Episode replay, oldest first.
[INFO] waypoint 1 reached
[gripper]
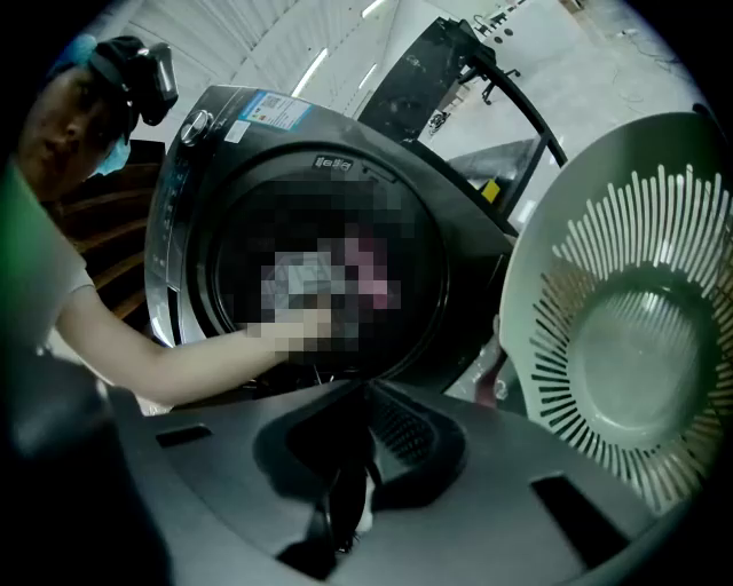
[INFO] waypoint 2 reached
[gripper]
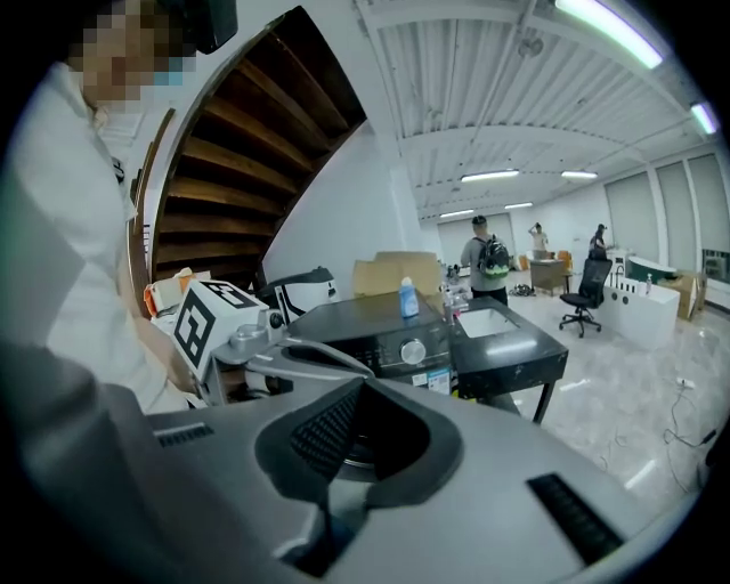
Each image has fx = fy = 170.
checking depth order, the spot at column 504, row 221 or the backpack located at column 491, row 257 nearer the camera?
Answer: the backpack located at column 491, row 257
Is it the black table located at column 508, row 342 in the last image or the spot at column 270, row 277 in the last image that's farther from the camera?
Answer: the spot at column 270, row 277 in the last image
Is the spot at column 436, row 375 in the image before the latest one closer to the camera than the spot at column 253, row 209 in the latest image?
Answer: yep
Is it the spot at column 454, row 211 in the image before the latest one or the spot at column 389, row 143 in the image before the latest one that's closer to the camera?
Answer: the spot at column 389, row 143 in the image before the latest one
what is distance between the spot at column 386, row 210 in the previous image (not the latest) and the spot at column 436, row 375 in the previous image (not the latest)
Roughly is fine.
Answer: roughly 42 centimetres
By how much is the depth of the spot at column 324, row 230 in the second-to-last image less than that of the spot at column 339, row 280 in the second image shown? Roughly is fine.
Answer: 140 centimetres
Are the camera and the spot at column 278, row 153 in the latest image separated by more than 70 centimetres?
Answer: yep
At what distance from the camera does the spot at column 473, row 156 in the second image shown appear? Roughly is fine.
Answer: roughly 221 centimetres
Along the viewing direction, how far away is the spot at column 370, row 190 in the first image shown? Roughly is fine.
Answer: roughly 25 centimetres
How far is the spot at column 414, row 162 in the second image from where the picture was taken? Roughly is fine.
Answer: roughly 238 centimetres
